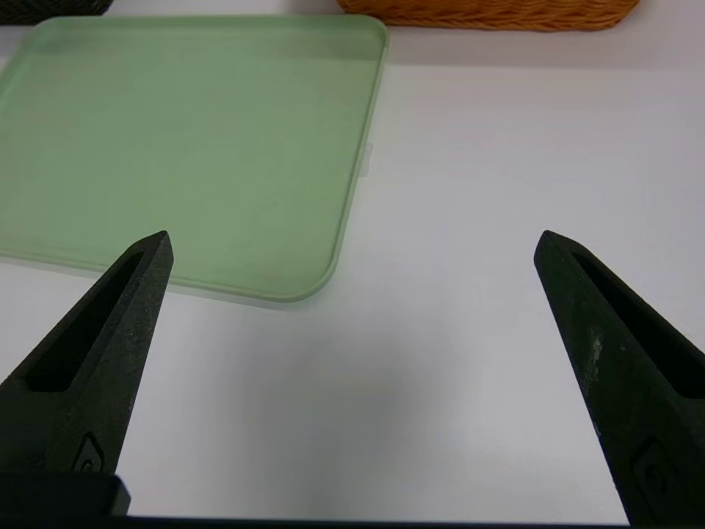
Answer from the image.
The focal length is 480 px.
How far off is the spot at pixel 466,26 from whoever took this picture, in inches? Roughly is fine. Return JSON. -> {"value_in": 16}
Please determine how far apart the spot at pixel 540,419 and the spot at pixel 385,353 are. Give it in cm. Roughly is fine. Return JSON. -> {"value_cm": 9}
